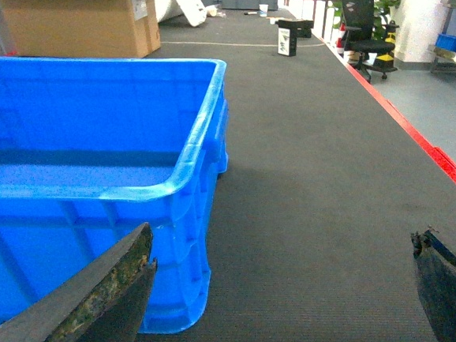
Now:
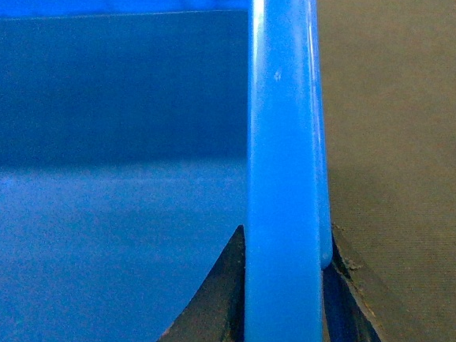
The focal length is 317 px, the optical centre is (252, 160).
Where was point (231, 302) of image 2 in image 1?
on the gripper
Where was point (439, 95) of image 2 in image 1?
[350, 141]
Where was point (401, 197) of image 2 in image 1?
[313, 190]
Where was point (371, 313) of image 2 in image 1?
on the gripper
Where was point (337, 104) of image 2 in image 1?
[274, 143]
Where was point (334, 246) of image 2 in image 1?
on the gripper
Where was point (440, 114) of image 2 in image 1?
[349, 150]
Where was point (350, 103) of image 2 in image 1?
[284, 142]
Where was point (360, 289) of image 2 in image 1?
on the gripper
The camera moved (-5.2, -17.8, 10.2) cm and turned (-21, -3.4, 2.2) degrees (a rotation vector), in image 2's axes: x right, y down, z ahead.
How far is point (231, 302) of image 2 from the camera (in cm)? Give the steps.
Match in image 1: it moves with the camera, so can't triangulate
Depth: about 6.9 cm
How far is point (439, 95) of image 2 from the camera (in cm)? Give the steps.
Match in image 1: (350, 141)
Lens distortion: small
Without the rotation = (350, 141) rotated by (21, 3.4, -2.2) degrees = (379, 9)
Parallax in y = 9 - 95 = -86 px
Pixels from centre = 9 - 160 = -151 px
Depth = (focal length * move down - pixels from centre * move ahead) / parallax = (317 * (-17.8) - (-151) * 10.2) / (-86) = (-5642.6 - (-1540.2)) / (-86) = -4102.4 / (-86) = 47.7 cm
